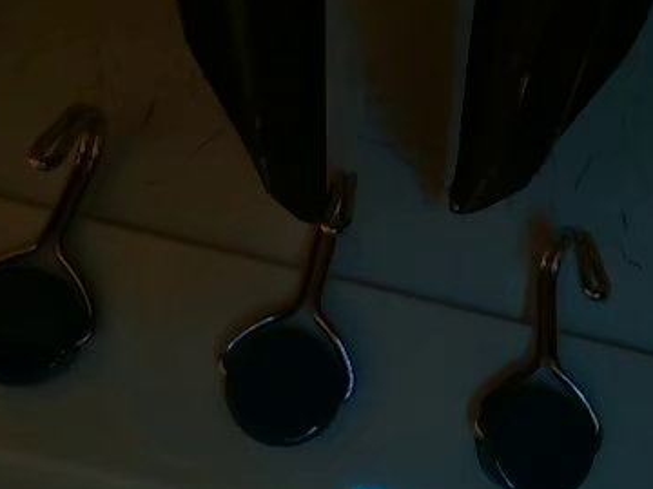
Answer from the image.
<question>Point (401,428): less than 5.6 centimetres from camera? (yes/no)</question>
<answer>no</answer>
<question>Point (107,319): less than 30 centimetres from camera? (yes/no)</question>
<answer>yes</answer>
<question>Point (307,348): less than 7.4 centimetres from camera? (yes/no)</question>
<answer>no</answer>
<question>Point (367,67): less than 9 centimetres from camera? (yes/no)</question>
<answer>no</answer>
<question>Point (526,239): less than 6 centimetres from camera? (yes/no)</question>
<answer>no</answer>
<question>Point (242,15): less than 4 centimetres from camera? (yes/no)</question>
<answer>no</answer>
